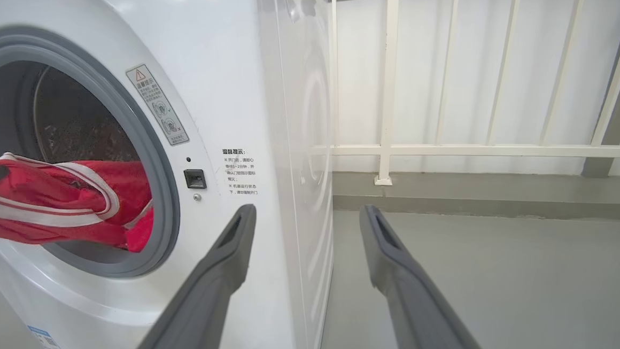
Given the spot at [535, 198] and the spot at [56, 300], return the one closer to the camera. Reply in plain English.

Of the spot at [56, 300] and the spot at [535, 198], the one nearer the lens is the spot at [56, 300].

depth from camera for the spot at [586, 148]
A rough figure will do. Reply in plain English.

From the lens, the spot at [586, 148] is about 104 cm away.

The spot at [372, 155] is it farther from camera than the spot at [240, 313]?

yes

Estimate depth: the spot at [499, 240]. A rough figure will do. Reply in plain English.

The distance between the lens and the spot at [499, 240] is 91 cm.

What's the depth of the spot at [278, 250] in this frame? A rough figure will do. Reply in plain English.

Measured from the camera, the spot at [278, 250] is 28 cm away.

Give an estimate of the distance between the spot at [240, 313] and the spot at [586, 148]. A rough figure will do. Reply in plain English.

The distance separating the spot at [240, 313] and the spot at [586, 148] is roughly 141 cm.

